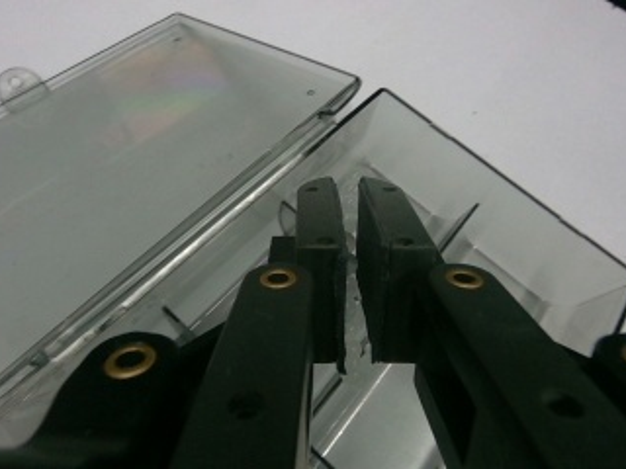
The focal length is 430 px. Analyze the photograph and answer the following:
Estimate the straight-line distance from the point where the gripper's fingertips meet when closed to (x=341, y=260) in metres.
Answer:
0.026

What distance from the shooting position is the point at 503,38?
28.5 centimetres

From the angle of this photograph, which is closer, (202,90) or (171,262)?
(171,262)

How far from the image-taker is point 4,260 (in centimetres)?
16.4

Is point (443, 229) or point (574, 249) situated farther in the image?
point (443, 229)

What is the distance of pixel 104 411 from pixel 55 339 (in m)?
0.074

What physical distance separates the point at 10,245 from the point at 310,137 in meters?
0.126

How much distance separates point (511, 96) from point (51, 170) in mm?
254

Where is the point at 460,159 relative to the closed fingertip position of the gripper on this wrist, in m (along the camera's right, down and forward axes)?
(0.050, -0.033, 0.062)

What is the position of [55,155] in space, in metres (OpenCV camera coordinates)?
(-0.115, -0.035, 0.189)

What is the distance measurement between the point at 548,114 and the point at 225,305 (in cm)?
22.3

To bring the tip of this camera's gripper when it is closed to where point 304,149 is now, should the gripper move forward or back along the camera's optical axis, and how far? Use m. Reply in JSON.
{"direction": "forward", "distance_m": 0.048}

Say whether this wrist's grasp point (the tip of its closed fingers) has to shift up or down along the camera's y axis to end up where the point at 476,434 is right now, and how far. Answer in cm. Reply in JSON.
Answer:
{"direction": "down", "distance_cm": 2.7}

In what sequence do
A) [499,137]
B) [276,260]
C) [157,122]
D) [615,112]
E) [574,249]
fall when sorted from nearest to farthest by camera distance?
[276,260], [574,249], [157,122], [499,137], [615,112]

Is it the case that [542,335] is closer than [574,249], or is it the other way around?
[542,335]

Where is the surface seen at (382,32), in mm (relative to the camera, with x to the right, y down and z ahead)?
(44, -127, 266)

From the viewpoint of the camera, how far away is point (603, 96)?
0.897ft

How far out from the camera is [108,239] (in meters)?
0.175

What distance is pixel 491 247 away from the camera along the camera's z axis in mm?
194

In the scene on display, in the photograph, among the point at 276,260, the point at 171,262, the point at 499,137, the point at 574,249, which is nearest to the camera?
the point at 276,260

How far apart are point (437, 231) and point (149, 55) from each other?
0.174 m

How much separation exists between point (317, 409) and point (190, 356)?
0.099 meters

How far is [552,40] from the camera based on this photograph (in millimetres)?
293

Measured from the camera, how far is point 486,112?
249mm

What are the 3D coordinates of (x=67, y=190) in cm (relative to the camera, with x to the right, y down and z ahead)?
(-10.6, -1.9, 18.2)

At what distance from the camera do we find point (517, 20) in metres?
0.297

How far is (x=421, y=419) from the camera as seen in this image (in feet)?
0.532
